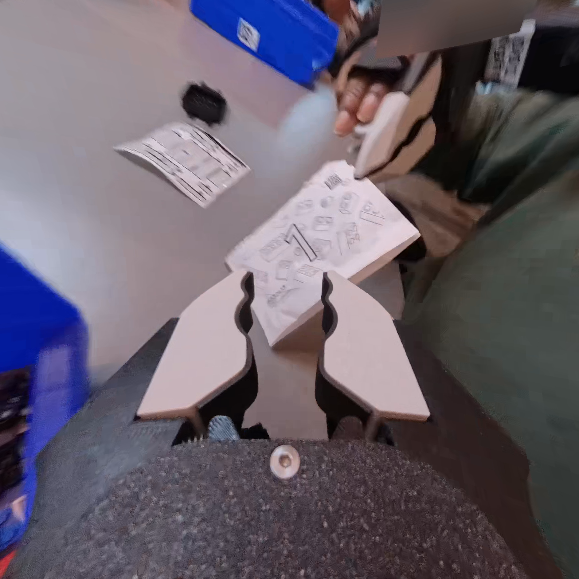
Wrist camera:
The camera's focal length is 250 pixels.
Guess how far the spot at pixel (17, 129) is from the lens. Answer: 21.6 centimeters
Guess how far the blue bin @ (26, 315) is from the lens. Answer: 11.3 centimeters
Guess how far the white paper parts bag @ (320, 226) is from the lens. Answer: 17.5 centimeters
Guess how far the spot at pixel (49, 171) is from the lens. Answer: 20.9 centimeters
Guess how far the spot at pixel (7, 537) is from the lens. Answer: 11.0 centimeters
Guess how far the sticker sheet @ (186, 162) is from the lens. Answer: 27.7 centimeters
